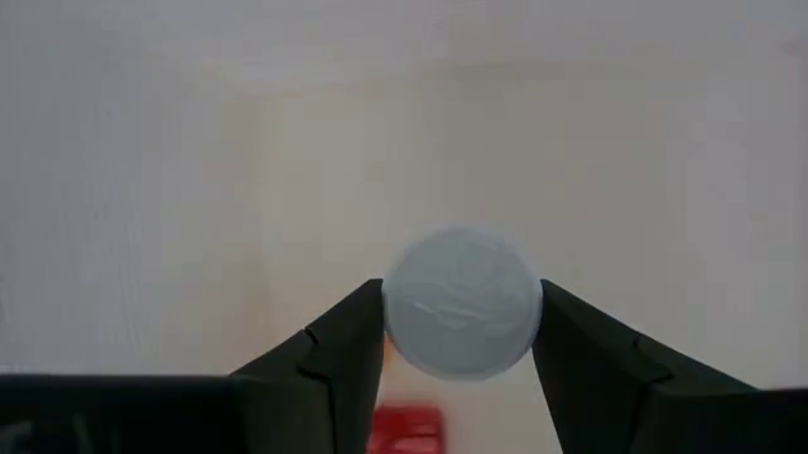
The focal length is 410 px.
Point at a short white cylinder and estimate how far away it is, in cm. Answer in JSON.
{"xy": [461, 300], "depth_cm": 9.7}
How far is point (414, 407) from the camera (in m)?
0.265
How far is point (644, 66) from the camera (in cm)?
24.5
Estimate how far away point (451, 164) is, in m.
0.261
